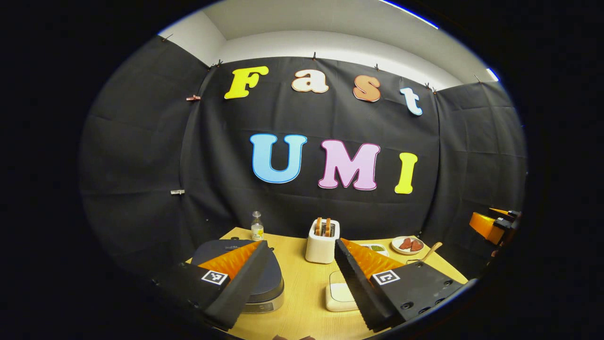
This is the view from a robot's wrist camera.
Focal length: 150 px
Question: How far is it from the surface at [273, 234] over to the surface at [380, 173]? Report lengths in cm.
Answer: 74 centimetres.

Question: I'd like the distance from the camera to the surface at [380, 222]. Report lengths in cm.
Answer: 80 centimetres.

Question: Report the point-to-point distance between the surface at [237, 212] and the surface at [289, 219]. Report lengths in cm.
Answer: 32 centimetres.

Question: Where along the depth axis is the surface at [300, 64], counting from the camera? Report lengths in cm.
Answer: 82 centimetres.

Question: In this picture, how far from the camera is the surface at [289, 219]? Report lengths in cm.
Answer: 83 centimetres.

